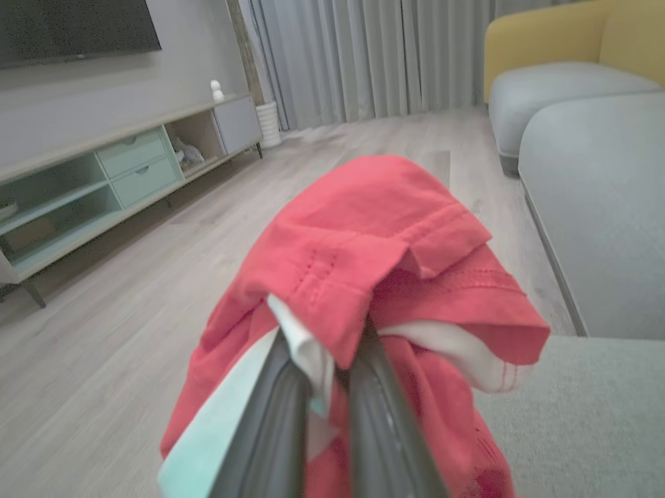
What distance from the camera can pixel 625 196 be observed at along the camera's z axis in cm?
58.5

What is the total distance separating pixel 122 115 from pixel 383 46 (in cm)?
232.2

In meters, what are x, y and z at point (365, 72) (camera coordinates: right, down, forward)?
(0.315, -1.695, 3.309)

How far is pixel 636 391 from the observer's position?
0.252 meters

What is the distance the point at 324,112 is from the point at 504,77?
1.944 m

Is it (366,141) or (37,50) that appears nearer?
(37,50)

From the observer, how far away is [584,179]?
2.364 feet

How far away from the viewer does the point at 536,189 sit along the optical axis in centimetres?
104.8

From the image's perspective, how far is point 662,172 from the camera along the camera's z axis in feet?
1.932

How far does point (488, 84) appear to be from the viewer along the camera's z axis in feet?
8.370

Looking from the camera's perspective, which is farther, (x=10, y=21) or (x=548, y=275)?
(x=10, y=21)

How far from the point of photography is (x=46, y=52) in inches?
59.98

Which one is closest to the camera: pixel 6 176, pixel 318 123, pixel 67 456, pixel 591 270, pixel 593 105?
pixel 591 270

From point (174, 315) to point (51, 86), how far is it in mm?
1450

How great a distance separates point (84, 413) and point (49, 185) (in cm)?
131.4

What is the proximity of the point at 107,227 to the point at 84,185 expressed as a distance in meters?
0.254

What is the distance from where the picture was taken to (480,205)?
139.4cm

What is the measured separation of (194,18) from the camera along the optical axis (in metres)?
2.551

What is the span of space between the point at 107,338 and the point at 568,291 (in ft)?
4.220

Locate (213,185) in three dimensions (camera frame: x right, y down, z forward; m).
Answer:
(-0.841, -0.451, 2.382)

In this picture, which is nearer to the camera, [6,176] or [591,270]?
[591,270]

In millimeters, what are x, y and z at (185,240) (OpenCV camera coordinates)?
(-716, -42, 1632)

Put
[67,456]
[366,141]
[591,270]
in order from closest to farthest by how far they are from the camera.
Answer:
[591,270]
[67,456]
[366,141]
